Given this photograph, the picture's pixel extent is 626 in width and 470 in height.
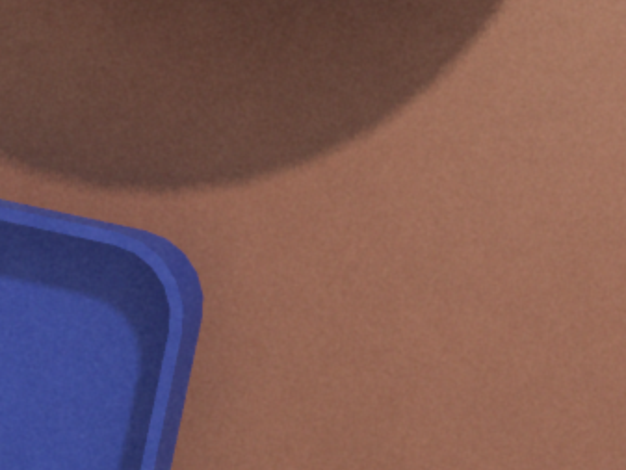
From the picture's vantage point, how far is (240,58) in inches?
5.79

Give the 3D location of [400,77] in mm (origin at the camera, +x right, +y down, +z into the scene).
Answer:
(20, -37, 146)

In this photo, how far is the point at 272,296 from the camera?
148 millimetres

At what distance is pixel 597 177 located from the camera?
0.475 feet

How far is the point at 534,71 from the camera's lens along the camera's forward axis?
14.5 cm

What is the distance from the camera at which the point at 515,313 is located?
14.6 cm

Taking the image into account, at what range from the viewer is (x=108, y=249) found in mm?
146

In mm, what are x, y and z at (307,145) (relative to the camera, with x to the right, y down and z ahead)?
(-1, -21, 147)

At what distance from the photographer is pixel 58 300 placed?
0.482 feet

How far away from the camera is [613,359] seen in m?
0.146

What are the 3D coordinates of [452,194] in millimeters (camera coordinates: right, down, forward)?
(33, -10, 146)

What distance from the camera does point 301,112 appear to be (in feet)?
0.482
